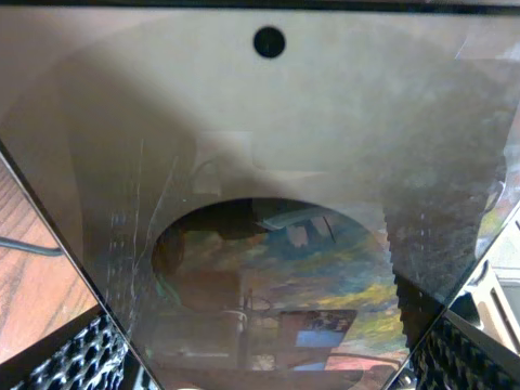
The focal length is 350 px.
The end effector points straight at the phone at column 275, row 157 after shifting 0.00 m right and 0.05 m up.
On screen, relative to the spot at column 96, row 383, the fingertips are higher.
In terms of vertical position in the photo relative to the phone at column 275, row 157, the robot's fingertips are further down.
